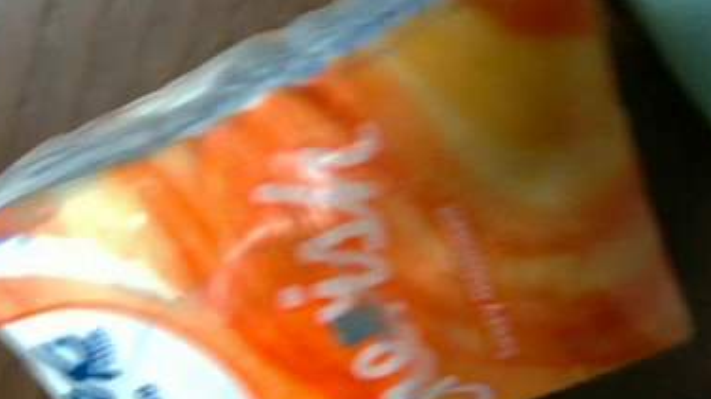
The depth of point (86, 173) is 62 millimeters.
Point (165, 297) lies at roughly 62 millimeters from the camera.
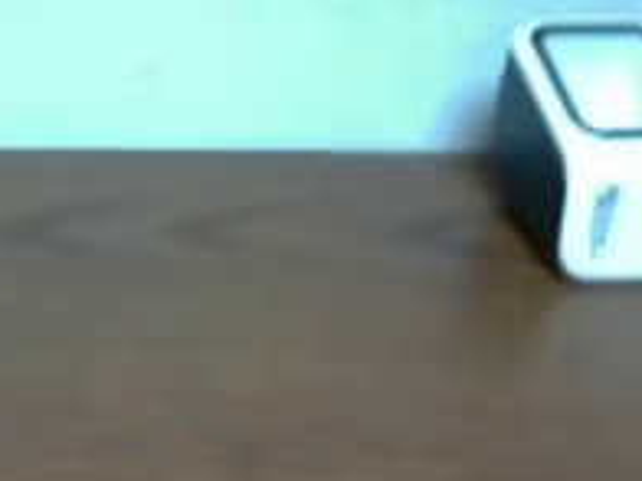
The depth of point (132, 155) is 580 millimeters.
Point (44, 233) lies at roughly 493 millimeters from the camera.
